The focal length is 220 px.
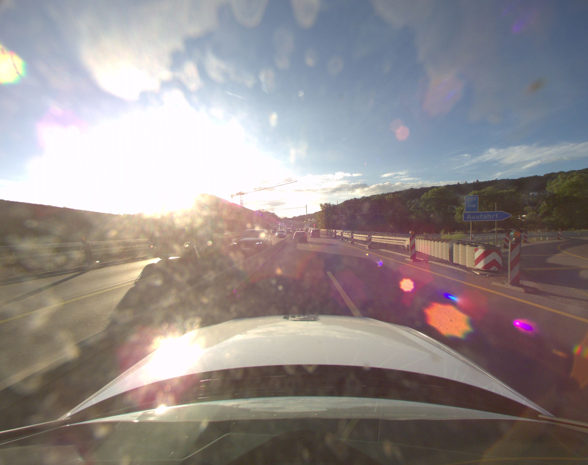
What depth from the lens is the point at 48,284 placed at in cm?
685

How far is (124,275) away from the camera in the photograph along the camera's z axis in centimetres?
819

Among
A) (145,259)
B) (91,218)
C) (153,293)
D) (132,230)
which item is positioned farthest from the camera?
(132,230)

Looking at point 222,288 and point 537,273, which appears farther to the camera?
point 537,273

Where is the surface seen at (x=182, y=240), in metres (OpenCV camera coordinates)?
(-6.61, 0.51, 12.56)

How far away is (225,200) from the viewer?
1681cm

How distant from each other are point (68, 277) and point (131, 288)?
155 inches

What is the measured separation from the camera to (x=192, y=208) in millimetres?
14272

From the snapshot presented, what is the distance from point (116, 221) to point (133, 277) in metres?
22.3

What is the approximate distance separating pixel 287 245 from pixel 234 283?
55.6ft

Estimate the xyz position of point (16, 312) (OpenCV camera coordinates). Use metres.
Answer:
(-5.51, 1.57, 4.30)

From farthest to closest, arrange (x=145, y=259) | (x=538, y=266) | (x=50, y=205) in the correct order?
(x=50, y=205), (x=145, y=259), (x=538, y=266)

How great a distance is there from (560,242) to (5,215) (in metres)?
51.0

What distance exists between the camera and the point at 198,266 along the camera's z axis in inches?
391

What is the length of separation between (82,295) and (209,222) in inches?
338

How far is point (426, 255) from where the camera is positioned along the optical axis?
12619 mm

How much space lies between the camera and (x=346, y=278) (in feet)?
23.1

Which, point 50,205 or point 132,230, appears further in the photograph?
point 132,230

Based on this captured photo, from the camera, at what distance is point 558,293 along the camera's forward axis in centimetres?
515

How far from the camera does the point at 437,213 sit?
518 inches

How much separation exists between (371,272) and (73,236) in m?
22.8

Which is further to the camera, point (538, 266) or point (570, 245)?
point (570, 245)

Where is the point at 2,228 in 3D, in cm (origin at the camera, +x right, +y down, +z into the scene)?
(-1878, -19, 1399)
